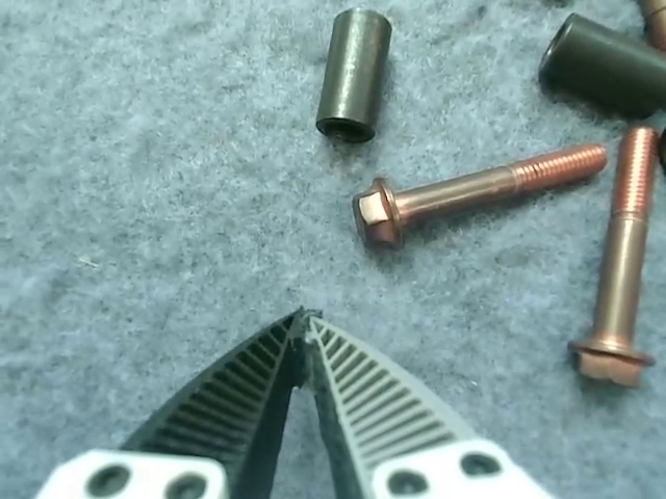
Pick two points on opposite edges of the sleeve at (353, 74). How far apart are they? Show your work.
Physical size ≈ 1.7 cm
Opposite edges: (326, 69), (383, 80)
Size in the image = sqrt((383 - 326)^2 + (80 - 69)^2) = 58 px
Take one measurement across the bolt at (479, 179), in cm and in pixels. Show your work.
Physical size ≈ 7.0 cm
Opposite edges: (356, 221), (580, 145)
Size in the image = sqrt((580 - 356)^2 + (221 - 145)^2) = 237 px
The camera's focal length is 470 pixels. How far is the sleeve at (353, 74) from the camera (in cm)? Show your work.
Depth = focal length * physical size / size in the image = 470 * 1.7 / 58 = 13.8 cm
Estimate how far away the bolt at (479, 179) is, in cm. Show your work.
Depth = focal length * physical size / size in the image = 470 * 7.0 / 237 = 13.9 cm
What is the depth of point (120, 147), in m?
0.148
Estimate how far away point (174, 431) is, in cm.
8.3
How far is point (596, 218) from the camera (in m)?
0.139
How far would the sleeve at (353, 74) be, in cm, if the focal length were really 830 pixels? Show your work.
Depth = focal length * physical size / size in the image = 830 * 1.7 / 58 = 24.3 cm
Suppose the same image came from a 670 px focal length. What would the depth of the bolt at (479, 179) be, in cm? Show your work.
Depth = focal length * physical size / size in the image = 670 * 7.0 / 237 = 19.8 cm
